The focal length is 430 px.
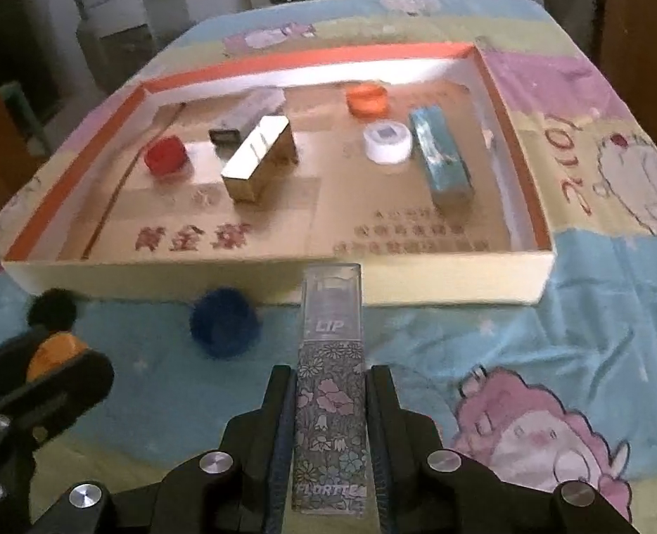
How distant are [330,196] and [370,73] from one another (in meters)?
0.150

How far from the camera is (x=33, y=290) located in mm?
228

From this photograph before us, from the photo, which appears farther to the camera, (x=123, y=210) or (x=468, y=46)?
(x=468, y=46)

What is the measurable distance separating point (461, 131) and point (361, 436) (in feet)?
0.723

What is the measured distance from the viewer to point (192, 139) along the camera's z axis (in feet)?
1.027

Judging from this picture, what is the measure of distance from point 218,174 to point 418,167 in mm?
127

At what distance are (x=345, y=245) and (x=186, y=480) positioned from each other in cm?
16.0

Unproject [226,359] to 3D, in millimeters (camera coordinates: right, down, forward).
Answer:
(-45, 41, 186)

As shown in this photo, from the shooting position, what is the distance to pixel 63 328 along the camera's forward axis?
8.32 inches

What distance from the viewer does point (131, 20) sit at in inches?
62.89

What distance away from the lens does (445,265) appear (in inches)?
6.53

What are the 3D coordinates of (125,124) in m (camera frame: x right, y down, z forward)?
(-0.177, -0.124, 0.335)

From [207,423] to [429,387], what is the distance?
9.1 centimetres

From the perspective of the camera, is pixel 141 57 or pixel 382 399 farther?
pixel 141 57

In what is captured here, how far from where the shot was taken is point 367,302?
190mm

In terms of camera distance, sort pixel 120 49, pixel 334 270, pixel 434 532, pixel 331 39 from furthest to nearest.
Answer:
1. pixel 120 49
2. pixel 331 39
3. pixel 334 270
4. pixel 434 532

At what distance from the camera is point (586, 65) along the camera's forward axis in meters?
0.338

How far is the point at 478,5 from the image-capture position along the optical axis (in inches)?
19.10

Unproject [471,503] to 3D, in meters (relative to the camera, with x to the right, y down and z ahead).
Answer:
(0.025, 0.042, 0.065)

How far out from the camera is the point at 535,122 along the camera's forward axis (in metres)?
0.275

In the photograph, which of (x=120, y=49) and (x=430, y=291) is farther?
(x=120, y=49)

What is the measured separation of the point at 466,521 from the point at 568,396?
114 millimetres

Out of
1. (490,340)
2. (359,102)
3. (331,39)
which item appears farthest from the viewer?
(331,39)
